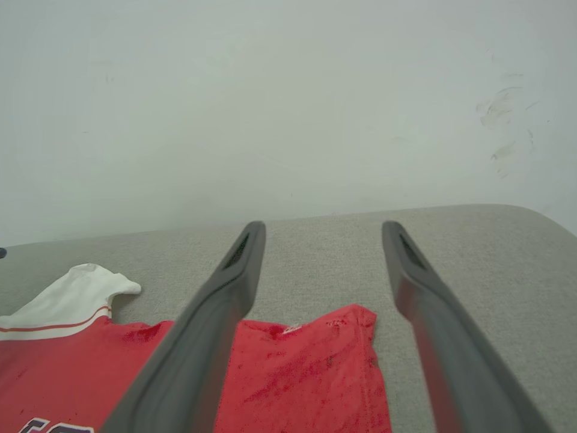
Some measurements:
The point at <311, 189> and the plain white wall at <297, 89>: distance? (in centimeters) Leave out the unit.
20.5
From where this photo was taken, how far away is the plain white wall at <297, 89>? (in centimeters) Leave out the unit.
55.7
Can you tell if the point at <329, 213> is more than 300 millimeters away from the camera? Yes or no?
yes
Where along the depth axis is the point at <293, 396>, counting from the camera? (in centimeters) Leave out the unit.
21.8
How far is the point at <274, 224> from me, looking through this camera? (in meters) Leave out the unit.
0.491
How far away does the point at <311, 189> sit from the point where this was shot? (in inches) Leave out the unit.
25.6
